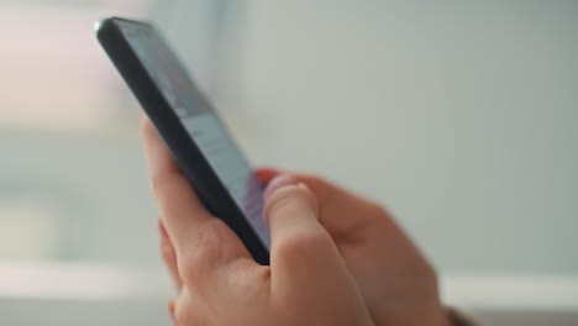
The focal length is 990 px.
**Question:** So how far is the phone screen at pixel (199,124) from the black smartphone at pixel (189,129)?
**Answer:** about 29mm

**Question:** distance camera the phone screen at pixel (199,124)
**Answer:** about 502mm

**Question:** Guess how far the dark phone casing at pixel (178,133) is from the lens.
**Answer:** about 462mm

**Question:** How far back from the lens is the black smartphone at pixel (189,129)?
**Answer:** about 473mm

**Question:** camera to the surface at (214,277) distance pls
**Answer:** about 428mm

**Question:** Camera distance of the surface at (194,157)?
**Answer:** about 468mm

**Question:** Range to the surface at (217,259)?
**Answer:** about 434mm

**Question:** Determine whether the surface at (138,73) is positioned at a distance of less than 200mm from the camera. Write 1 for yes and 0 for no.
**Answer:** 0

